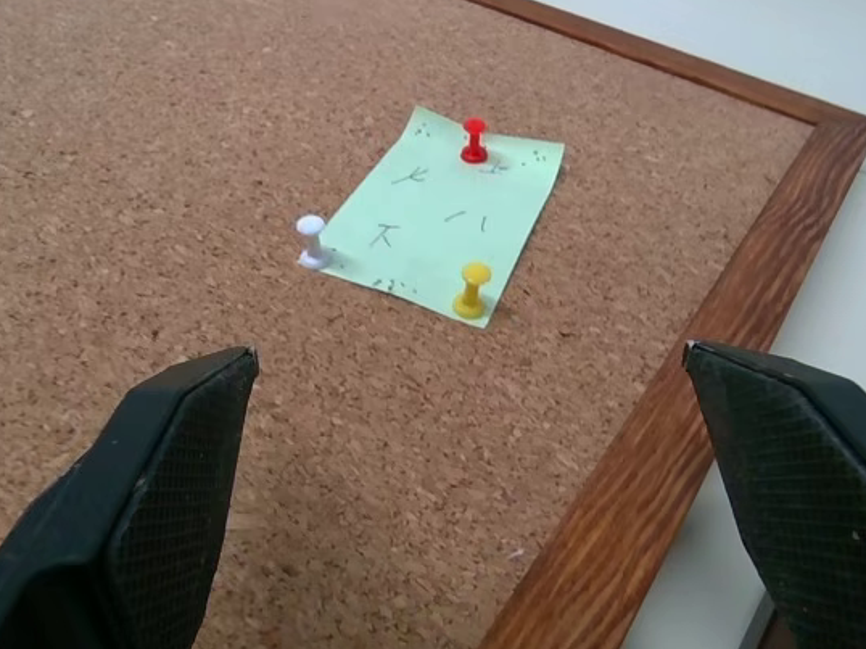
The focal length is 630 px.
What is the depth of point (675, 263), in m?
0.167
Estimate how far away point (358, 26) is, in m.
0.255
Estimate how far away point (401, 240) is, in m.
0.166
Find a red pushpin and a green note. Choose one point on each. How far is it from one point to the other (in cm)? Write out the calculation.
Red pushpin: at (472, 139), depth ≈ 19.2 cm
Green note: at (443, 214), depth ≈ 17.4 cm
Difference across the image ≈ 2.7 cm
Depth difference = 19.2 − 17.4 = 1.8 cm
Total distance = √(difference across the image² + depth difference²) = √(2.7² + 1.8²) = 3.2 cm
